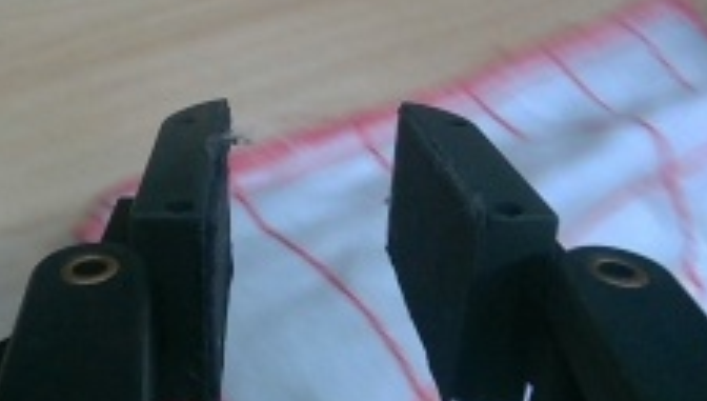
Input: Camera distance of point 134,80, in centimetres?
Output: 19.5 centimetres.
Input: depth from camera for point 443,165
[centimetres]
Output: About 8.7 centimetres from the camera.
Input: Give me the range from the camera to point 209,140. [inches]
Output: About 3.7 inches from the camera.
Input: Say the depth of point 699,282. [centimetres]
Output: Looks like 23.0 centimetres.
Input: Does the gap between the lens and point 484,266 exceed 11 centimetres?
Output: No.
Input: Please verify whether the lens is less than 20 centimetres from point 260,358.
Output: Yes.
